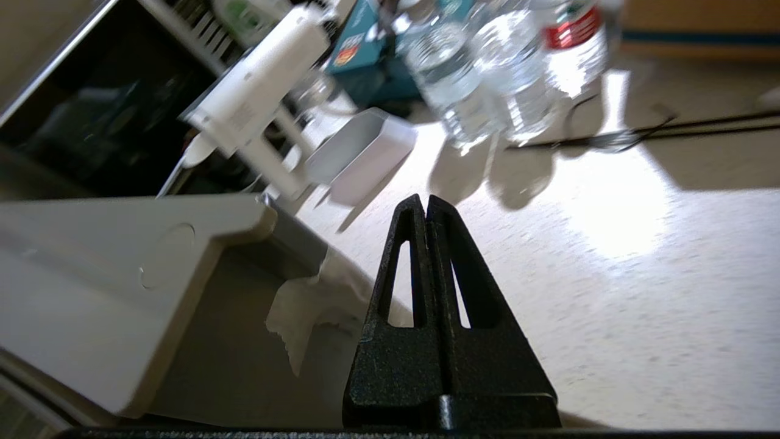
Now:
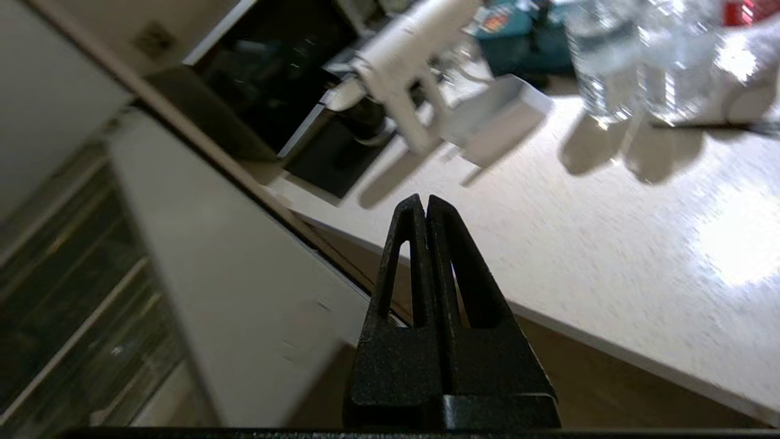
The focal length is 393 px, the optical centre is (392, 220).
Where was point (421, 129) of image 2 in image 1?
[287, 175]
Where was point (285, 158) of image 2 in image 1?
hidden
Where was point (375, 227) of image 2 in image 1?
hidden
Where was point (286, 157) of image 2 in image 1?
hidden
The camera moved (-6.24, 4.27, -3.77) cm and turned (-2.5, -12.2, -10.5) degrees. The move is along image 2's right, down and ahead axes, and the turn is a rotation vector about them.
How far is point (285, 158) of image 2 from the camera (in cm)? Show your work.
In image 1: hidden, so can't triangulate
Depth ≈ 92.8 cm
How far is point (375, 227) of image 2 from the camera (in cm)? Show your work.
In image 1: hidden, so can't triangulate
Depth ≈ 65.7 cm
